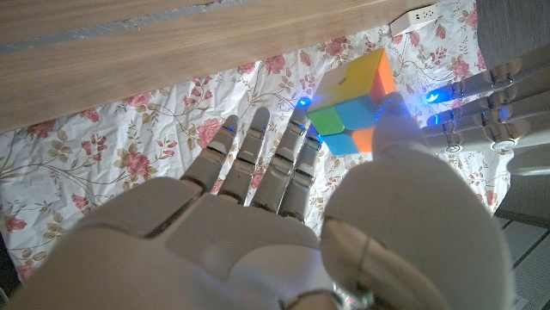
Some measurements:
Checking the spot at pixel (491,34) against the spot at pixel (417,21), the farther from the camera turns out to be the spot at pixel (491,34).
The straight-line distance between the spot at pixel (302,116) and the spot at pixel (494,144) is 6.6 inches.
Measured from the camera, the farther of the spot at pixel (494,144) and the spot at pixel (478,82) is the spot at pixel (478,82).
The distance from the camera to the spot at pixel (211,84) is 20.6 inches.
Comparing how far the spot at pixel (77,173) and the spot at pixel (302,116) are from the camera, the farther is the spot at pixel (77,173).
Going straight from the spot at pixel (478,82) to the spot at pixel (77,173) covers 29.0 inches.
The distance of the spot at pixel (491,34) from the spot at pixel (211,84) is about 43.7 inches.
